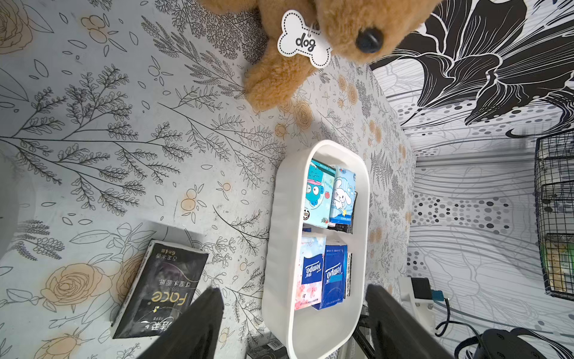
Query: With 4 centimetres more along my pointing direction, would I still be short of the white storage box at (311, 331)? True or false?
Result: true
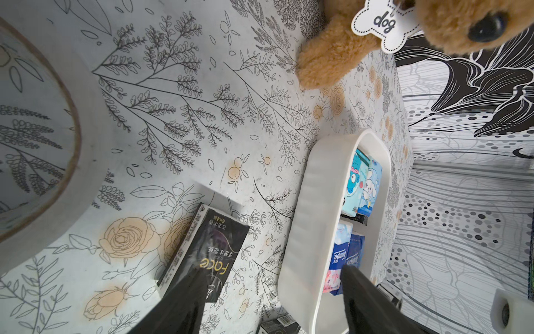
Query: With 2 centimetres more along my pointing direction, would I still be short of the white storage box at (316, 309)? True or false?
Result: true
